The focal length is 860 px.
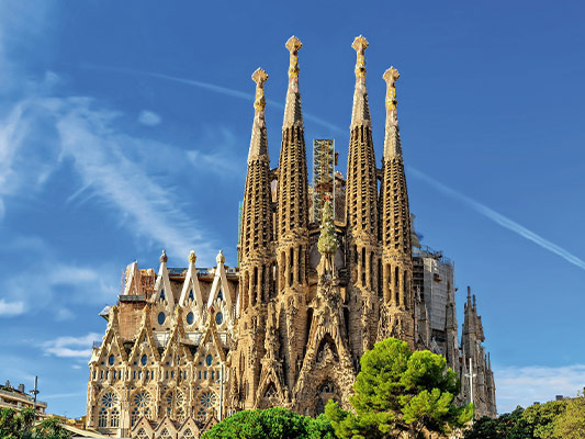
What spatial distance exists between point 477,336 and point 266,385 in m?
25.6

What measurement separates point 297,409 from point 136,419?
15.1 metres

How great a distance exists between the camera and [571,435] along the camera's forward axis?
40721 mm

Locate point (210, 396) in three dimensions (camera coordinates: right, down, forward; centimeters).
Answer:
(-636, 1369, 6617)

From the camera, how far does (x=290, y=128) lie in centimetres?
6613

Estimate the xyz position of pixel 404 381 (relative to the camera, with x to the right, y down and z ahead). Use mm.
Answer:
(5844, 8452, 44868)

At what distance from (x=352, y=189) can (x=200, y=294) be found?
60.3 feet

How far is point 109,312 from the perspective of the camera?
76464 millimetres

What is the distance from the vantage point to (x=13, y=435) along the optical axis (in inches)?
1443

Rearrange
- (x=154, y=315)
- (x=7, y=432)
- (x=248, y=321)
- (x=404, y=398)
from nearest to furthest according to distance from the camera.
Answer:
(x=7, y=432)
(x=404, y=398)
(x=248, y=321)
(x=154, y=315)

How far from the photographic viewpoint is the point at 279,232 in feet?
209

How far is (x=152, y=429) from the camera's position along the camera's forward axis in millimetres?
61520

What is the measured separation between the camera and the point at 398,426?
148 feet

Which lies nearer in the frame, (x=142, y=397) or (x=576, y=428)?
(x=576, y=428)

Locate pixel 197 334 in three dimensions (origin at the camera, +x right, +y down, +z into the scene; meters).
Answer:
(-7.83, 9.40, 70.21)

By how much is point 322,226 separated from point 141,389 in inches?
754

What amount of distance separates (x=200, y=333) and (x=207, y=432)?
80.9 ft

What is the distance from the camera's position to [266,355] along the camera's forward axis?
5954 centimetres

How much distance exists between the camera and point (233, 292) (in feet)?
250

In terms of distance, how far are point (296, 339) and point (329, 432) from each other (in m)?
15.0

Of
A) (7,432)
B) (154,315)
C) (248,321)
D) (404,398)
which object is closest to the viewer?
(7,432)

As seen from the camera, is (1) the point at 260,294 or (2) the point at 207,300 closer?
(1) the point at 260,294
